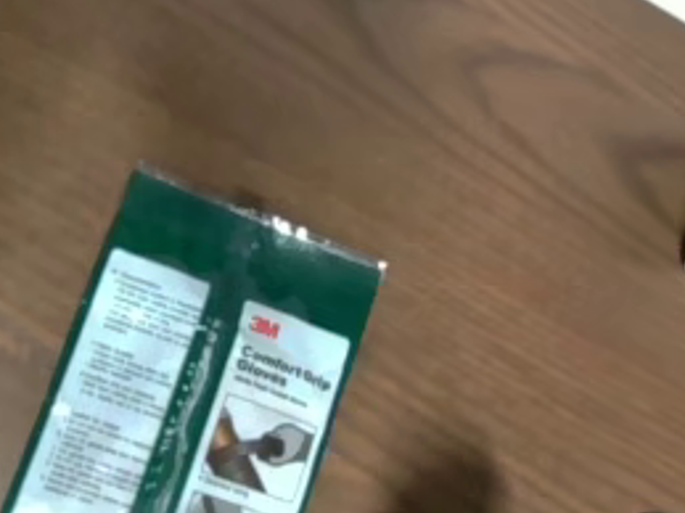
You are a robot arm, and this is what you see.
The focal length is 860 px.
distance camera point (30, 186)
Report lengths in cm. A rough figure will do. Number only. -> 41
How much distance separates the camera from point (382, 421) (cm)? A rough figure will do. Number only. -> 45
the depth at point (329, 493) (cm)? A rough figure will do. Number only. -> 44
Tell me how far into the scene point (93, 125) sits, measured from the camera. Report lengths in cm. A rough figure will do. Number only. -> 43
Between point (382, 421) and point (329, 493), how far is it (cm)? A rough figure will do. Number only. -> 5
